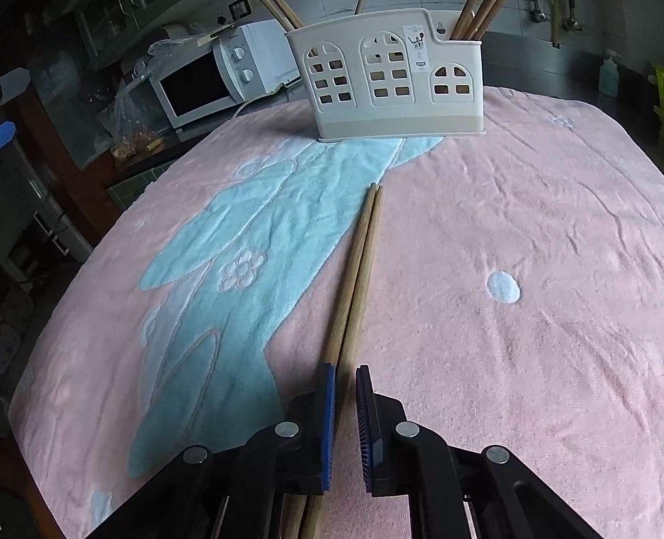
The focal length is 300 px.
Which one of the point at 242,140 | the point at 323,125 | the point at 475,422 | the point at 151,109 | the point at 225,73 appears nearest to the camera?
the point at 475,422

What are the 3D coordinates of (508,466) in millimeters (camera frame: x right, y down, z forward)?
(45, 48, 52)

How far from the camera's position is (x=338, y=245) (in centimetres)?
19.5

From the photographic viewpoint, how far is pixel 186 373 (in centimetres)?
15.7

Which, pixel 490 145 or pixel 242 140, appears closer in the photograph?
pixel 490 145

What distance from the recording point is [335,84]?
0.27 metres

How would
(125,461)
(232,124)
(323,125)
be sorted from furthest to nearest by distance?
(232,124), (323,125), (125,461)

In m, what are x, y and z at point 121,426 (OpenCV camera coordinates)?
(-0.143, 0.099, 0.139)

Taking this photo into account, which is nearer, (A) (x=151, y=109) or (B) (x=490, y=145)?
(B) (x=490, y=145)

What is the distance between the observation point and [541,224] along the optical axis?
6.40 inches

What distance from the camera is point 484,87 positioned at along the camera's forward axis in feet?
1.27

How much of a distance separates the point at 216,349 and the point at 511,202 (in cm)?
22.4

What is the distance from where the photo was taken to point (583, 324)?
11.1 cm

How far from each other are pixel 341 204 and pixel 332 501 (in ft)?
0.65

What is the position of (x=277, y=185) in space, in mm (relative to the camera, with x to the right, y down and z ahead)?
(-53, -83, 277)

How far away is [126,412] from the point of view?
0.478 ft

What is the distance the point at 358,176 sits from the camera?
0.821 ft

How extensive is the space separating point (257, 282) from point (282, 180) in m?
0.13

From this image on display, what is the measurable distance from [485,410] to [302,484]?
0.09 m

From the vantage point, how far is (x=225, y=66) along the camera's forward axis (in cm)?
65.0

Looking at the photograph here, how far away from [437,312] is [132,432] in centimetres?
20.0

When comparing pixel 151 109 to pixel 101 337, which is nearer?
pixel 101 337

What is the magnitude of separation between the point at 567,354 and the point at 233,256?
229mm
